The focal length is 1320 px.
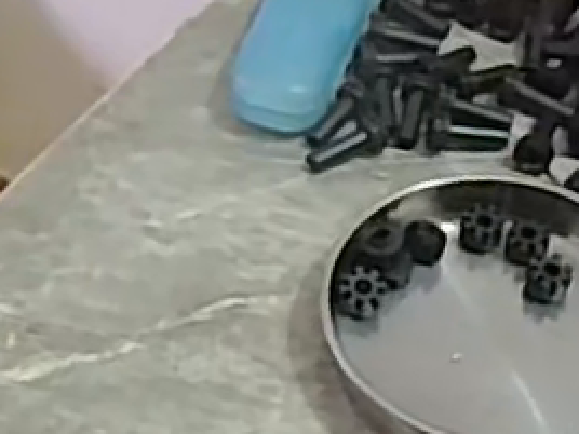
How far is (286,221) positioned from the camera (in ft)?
1.949

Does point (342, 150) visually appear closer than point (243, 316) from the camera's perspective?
No

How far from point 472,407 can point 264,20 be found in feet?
0.745

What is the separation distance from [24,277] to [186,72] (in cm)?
15.2

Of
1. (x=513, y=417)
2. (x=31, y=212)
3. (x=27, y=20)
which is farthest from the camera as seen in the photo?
(x=27, y=20)

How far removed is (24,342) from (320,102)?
18.3 centimetres

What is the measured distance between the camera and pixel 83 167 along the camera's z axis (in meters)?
0.614

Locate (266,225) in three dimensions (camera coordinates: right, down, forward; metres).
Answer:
(-0.010, 0.004, 0.592)

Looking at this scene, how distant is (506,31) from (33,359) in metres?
0.303

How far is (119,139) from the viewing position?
0.628 meters

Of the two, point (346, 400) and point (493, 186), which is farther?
point (493, 186)

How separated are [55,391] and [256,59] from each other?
0.194 meters

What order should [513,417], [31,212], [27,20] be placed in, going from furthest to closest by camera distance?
[27,20] → [31,212] → [513,417]

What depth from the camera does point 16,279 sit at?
1.859ft

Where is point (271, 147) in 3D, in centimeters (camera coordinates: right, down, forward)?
(-0.9, -3.3, 62.2)

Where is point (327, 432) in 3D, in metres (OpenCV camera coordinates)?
(0.015, 0.084, 0.515)

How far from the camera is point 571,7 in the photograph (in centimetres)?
69.2

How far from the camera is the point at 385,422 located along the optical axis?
52.1 cm

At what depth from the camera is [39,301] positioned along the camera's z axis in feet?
1.838

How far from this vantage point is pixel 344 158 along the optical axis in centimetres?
62.2

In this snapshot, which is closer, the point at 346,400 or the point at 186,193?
the point at 346,400

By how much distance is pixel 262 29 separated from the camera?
25.41 inches

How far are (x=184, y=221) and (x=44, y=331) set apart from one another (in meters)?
0.082
